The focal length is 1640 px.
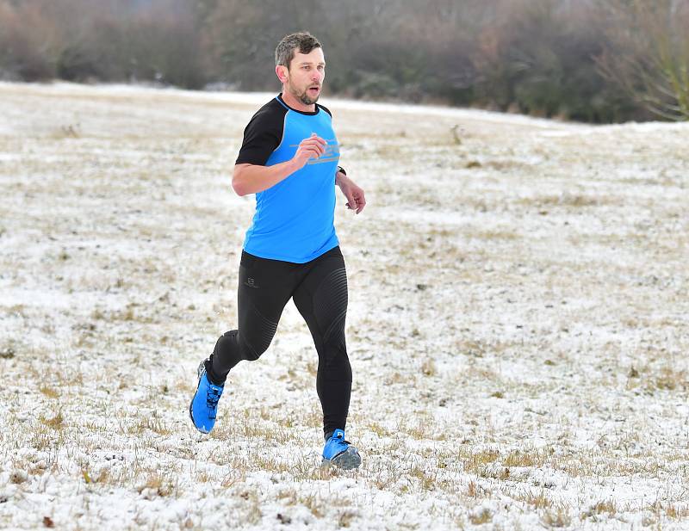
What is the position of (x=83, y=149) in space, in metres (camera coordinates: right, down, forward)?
(-6.83, -3.05, 43.06)

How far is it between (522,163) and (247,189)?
30.1 meters

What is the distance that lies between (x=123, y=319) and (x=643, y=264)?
29.7 ft

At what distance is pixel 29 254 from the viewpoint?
24437 millimetres

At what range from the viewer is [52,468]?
26.5 ft

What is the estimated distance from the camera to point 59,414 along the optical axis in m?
11.4

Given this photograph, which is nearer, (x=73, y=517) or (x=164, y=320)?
(x=73, y=517)

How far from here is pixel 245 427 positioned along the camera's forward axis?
12.0 m

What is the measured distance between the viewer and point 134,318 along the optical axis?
64.8 feet

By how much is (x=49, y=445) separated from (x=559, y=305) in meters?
13.1

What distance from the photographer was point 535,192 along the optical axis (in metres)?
33.8

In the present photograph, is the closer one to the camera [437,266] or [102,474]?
[102,474]

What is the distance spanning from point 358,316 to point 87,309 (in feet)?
11.1

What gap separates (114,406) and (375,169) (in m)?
25.7

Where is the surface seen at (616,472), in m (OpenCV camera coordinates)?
(1.72, 1.32, 10.42)

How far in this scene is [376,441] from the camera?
11.8 m

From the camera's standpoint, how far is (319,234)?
9711 mm

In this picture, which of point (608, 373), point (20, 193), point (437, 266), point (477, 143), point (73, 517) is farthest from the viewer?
point (477, 143)

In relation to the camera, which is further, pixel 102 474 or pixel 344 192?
pixel 344 192

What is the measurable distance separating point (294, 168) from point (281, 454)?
6.88 ft

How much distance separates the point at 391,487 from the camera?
8469mm

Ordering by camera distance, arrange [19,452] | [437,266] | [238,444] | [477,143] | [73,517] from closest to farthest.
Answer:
[73,517] < [19,452] < [238,444] < [437,266] < [477,143]

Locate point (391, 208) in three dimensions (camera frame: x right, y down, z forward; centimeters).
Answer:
(92, -111, 3212)
